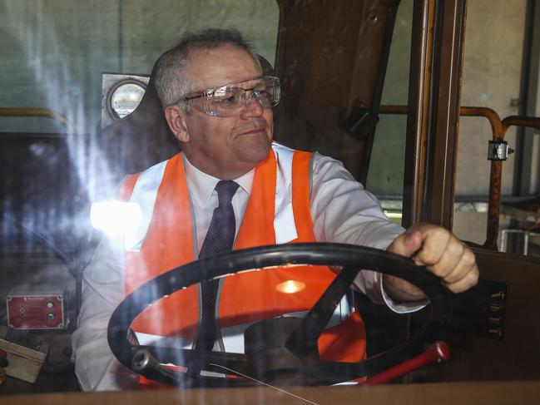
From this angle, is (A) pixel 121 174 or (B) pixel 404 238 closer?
(B) pixel 404 238

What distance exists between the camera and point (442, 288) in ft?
2.49

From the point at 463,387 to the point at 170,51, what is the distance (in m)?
0.92

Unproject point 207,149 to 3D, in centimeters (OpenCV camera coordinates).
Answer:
(-14, -12, 129)

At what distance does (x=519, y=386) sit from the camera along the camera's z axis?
698mm

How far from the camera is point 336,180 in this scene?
127cm

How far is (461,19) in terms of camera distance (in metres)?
1.10

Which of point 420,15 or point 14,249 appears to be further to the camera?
point 14,249

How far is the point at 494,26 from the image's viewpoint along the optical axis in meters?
2.05

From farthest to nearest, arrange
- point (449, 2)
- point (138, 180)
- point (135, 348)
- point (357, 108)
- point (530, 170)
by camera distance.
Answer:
point (530, 170)
point (357, 108)
point (138, 180)
point (449, 2)
point (135, 348)

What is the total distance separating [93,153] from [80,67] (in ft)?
0.74

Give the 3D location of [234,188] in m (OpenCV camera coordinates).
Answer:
(-0.08, -0.03, 1.26)

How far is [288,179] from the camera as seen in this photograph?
4.22ft

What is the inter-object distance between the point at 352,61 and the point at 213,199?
1.81 ft

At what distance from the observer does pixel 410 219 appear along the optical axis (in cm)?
120

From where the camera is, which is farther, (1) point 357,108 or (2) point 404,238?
(1) point 357,108

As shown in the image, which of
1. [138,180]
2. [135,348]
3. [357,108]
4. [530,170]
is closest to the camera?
[135,348]

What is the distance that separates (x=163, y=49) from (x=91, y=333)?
2.04ft

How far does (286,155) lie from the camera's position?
1.33 metres

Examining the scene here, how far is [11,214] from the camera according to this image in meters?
1.47

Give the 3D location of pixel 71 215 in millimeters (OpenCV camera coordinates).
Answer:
(-488, 33, 1425)

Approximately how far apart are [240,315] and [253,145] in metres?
0.37

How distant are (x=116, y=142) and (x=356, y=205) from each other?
1.95ft
